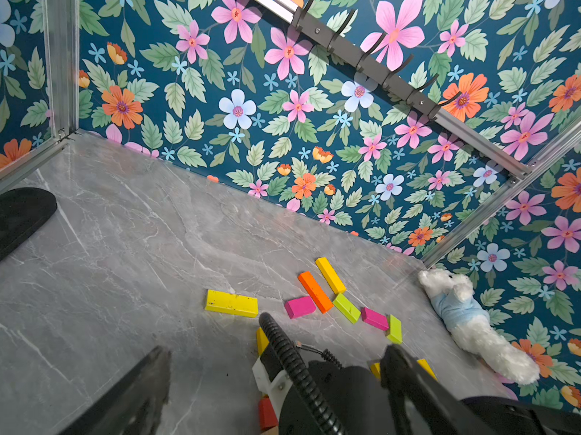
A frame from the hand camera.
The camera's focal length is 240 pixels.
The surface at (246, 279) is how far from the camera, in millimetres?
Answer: I'd estimate 469 mm.
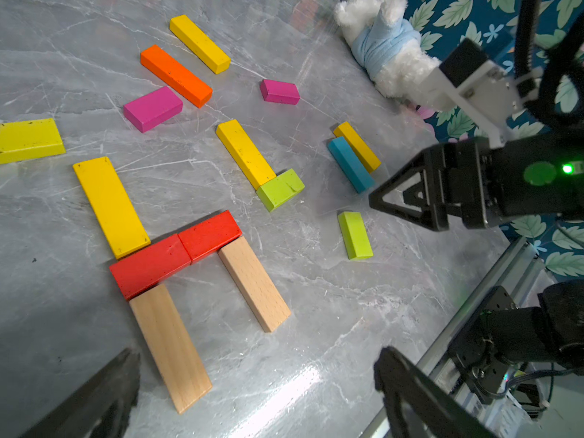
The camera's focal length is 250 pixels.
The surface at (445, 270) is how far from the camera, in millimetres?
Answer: I'd estimate 424 mm.
